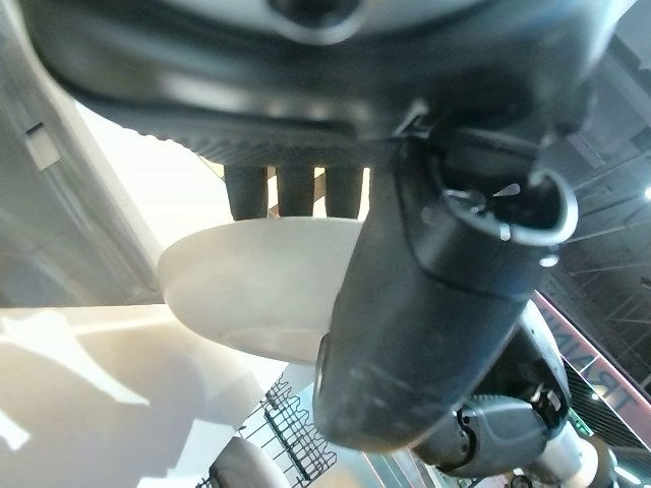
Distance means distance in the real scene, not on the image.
The Euclidean distance from the spot at [498, 162] to the spot at [405, 172] measures 0.7 inches.
Of the two, the spot at [73, 380] and the spot at [405, 172], the one nearest the camera is the spot at [405, 172].
The spot at [535, 195] has a depth from the camera of 2.5 inches.
Seen from the camera, of the spot at [498, 162] and the spot at [178, 270] the further one is the spot at [178, 270].
The spot at [535, 195] lies at a distance from the spot at [38, 319] of about 7.3 inches.
Of the spot at [38, 319] and the spot at [11, 432], the camera is farther from the spot at [38, 319].
